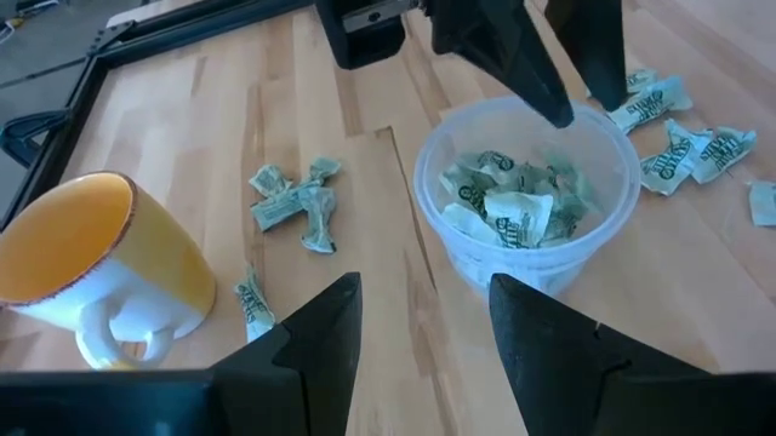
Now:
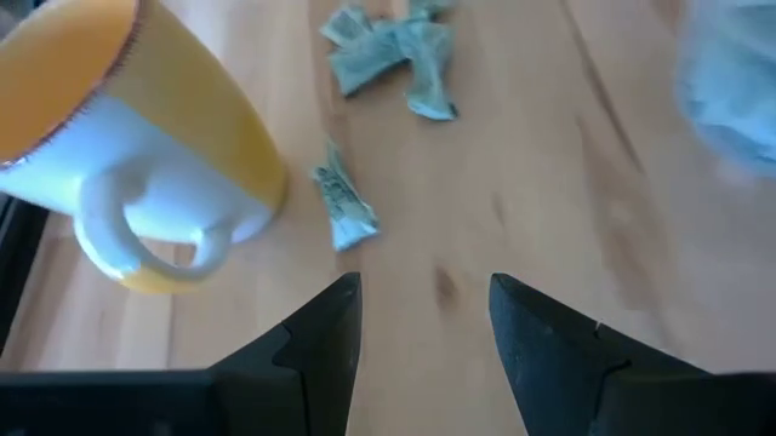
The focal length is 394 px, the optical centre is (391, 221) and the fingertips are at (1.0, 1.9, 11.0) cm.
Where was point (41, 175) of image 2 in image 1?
[59, 305]
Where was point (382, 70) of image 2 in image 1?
[288, 216]
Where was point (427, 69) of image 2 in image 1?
[317, 219]
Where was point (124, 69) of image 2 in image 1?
[122, 242]
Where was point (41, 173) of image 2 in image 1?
[60, 304]
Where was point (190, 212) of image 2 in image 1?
[148, 321]
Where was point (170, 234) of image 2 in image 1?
[132, 337]
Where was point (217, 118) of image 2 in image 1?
[173, 260]
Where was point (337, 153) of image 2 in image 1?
[254, 275]
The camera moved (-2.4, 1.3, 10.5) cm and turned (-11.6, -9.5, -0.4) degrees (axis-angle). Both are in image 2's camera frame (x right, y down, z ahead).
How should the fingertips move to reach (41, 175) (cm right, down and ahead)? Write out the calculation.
Match in image 1: (59, 305)
Lens distortion: small
With the camera's turn undone = (59, 305) rotated by (11.6, 9.5, 0.4) degrees = (163, 217)
Disparity in x = 163 - 41 = 122 px
Pixels from centre = 163 - 391 = -228 px
Depth = (focal length · move right - pixels from centre · move ahead) / disparity = (394 · (-2.4) - (-228) · 10.5) / 122 = (-945.6 - (-2394)) / 122 = 1448.4 / 122 = 11.9 cm
Right of the camera = (x - centre x) · depth / focal length = (41 - 391) · 11.9 / 394 = -10.6 cm
Down from the camera = (y - centre y) · depth / focal length = (175 - 221) · 11.9 / 394 = -1.4 cm
Offset = (right, down, depth) - fingertips = (-10.6, -1.4, 11.9) - (1.0, 1.9, 11.0) = (-11.6, -3.3, 0.9) cm
If I closed now, would that point be between the fingertips? no
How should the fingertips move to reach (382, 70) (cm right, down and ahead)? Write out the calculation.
Match in image 1: (288, 216)
Lens distortion: small
With the camera's turn undone = (288, 216) rotated by (11.6, 9.5, 0.4) degrees = (354, 136)
Disparity in y = 136 - 70 = 66 px
Pixels from centre = 136 - 221 = -85 px
Depth = (focal length · move down - pixels from centre · move ahead) / disparity = (394 · 1.3 - (-85) · 10.5) / 66 = (512.2 - (-892.5)) / 66 = 1404.7 / 66 = 21.3 cm
Right of the camera = (x - centre x) · depth / focal length = (382 - 391) · 21.3 / 394 = -0.5 cm
Down from the camera = (y - centre y) · depth / focal length = (70 - 221) · 21.3 / 394 = -8.2 cm
Offset = (right, down, depth) - fingertips = (-0.5, -8.2, 21.3) - (1.0, 1.9, 11.0) = (-1.5, -10.1, 10.3) cm
If I closed now, would that point be between the fingertips? no
